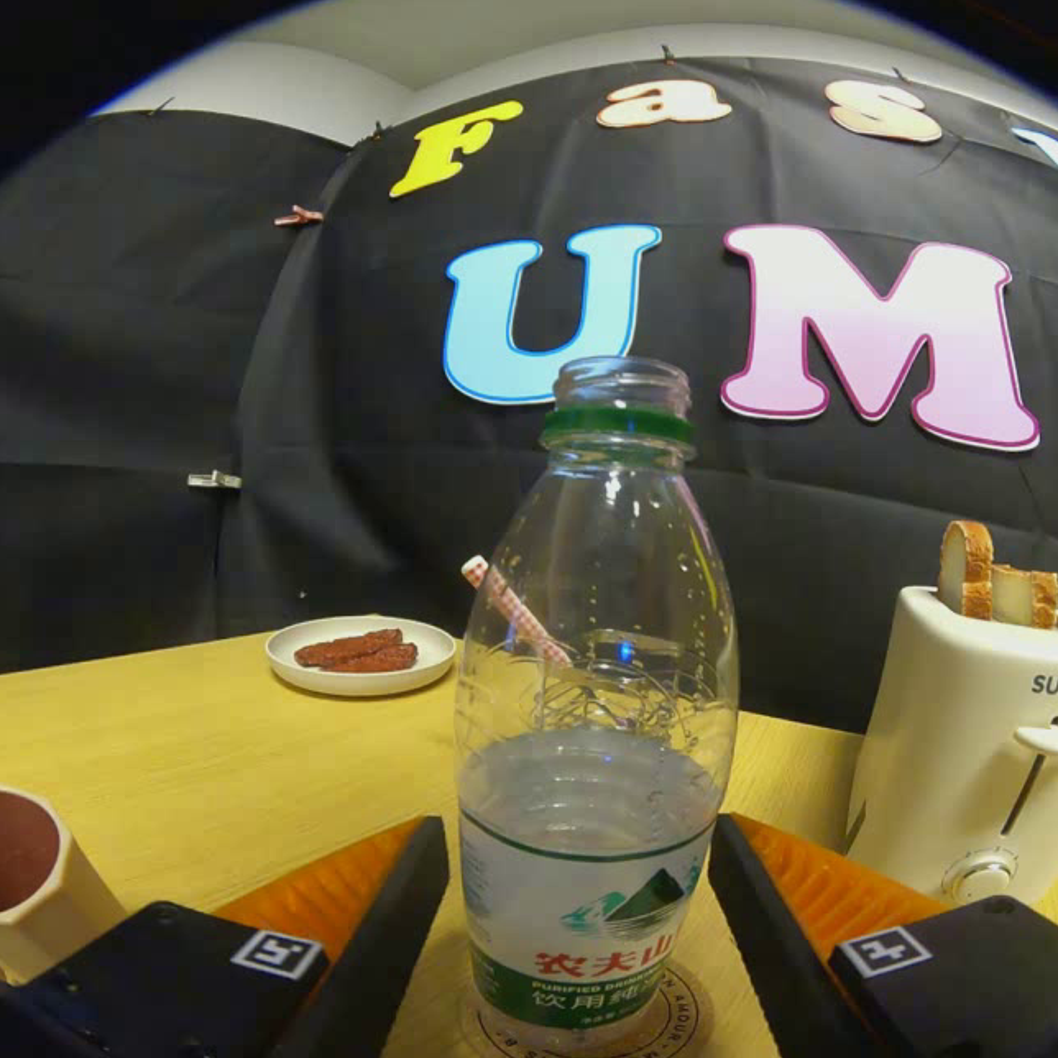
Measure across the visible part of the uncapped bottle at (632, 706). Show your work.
Physical size ≈ 6.3 cm
Endpoints: (454, 706), (738, 706)
Apparent size = 738 - 454 = 284 px
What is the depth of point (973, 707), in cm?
15.7
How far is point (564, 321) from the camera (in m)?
0.584
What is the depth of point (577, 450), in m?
0.111
